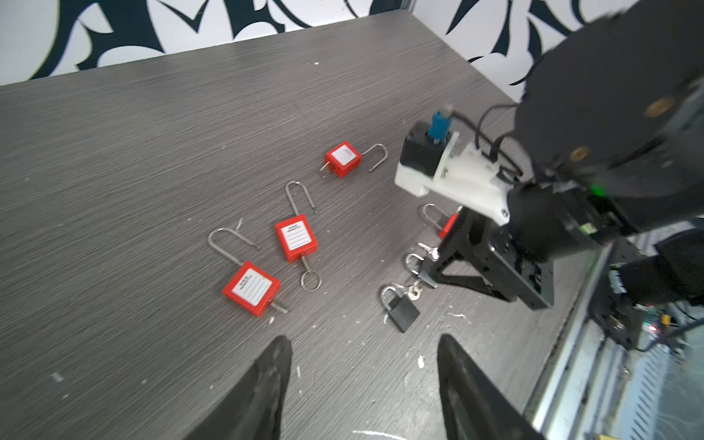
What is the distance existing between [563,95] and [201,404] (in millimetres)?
342

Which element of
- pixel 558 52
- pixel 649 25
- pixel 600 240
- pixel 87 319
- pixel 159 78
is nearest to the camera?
pixel 649 25

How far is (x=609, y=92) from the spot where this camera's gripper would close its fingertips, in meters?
0.130

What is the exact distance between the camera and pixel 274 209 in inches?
13.23

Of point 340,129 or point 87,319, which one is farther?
point 340,129

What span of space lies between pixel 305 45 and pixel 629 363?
0.752m

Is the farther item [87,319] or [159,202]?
[159,202]

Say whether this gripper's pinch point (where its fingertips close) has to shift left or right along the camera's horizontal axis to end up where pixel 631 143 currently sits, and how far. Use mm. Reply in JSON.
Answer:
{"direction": "right", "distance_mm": 95}

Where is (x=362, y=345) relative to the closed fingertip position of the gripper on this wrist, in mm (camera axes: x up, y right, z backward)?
(-96, 2, -191)

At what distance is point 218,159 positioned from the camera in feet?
1.158

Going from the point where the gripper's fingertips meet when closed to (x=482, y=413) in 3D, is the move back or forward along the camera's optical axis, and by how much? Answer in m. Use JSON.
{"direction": "back", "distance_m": 0.038}

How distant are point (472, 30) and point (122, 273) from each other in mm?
874

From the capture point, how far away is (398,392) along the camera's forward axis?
0.271m

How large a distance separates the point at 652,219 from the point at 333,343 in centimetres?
27.5

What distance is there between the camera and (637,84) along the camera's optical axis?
8.5 cm

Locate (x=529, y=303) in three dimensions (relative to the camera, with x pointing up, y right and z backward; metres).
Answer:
(-0.065, 0.124, -0.181)

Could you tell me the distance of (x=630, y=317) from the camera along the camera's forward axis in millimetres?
372

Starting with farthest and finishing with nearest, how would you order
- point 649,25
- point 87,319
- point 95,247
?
point 95,247
point 87,319
point 649,25

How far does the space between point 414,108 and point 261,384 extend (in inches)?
20.58

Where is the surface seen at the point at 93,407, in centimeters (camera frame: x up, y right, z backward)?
(-15.9, -23.2, -21.3)

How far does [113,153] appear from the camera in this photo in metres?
0.322

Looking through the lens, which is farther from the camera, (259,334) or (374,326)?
(374,326)

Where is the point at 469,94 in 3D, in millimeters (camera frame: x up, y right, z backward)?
(256, 255, -585)

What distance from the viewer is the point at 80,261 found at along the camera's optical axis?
10.19 inches

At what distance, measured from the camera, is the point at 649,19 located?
0.083m

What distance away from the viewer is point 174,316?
256 mm

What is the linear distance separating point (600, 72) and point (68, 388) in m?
0.415
